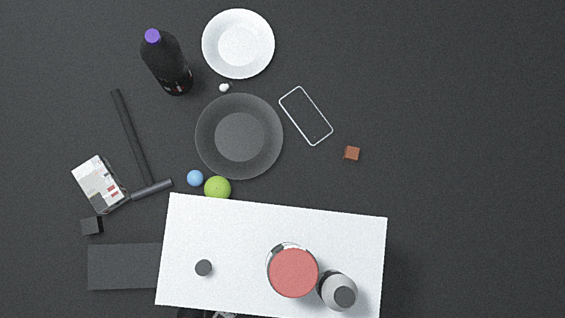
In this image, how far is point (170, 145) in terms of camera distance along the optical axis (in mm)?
1240

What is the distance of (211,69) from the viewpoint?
4.177ft

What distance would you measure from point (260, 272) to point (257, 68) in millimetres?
641

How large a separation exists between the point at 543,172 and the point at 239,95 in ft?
2.808

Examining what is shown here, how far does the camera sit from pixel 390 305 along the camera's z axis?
121.8 centimetres

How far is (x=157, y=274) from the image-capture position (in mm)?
1157

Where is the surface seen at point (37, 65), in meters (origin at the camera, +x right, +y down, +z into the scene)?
(-0.662, -0.252, 1.247)

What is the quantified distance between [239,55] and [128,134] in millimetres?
367

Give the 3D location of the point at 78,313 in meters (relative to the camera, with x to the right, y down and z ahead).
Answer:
(-0.522, 0.393, 1.170)

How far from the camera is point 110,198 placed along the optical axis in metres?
1.148

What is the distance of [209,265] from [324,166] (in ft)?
1.848

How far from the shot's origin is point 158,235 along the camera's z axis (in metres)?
1.207

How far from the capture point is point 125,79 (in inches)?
49.44

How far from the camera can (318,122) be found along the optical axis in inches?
49.72

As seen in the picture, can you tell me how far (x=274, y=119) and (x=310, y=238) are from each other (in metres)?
0.509

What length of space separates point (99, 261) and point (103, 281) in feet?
0.166

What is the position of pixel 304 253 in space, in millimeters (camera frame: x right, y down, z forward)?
(31, 138, 675)

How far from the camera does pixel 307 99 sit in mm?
1270
